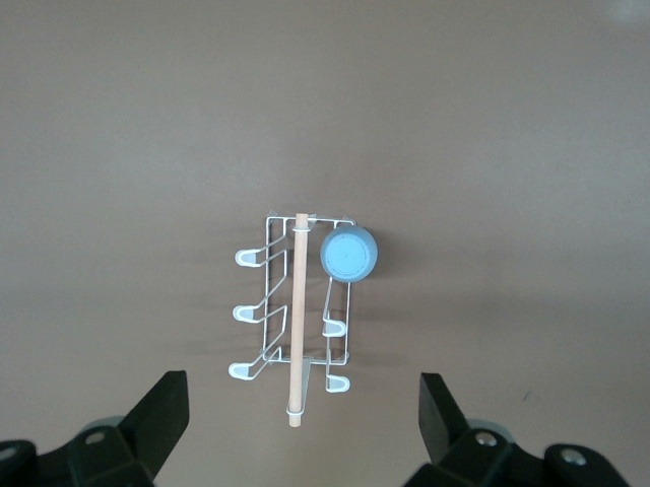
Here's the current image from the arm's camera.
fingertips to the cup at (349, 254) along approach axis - 11.3 in
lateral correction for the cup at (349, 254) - right
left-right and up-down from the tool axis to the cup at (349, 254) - 1.4 in right and 1.2 in up
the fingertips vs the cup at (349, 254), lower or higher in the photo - lower
